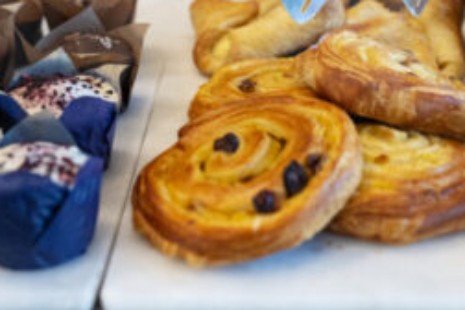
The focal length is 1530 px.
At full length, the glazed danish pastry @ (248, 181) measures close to 12.2 centimetres.
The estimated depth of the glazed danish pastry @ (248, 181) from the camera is 78.0 centimetres.
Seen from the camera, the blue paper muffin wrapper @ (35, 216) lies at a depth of 74.3 centimetres.
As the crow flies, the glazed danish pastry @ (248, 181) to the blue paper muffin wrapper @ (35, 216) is 10.9 centimetres.
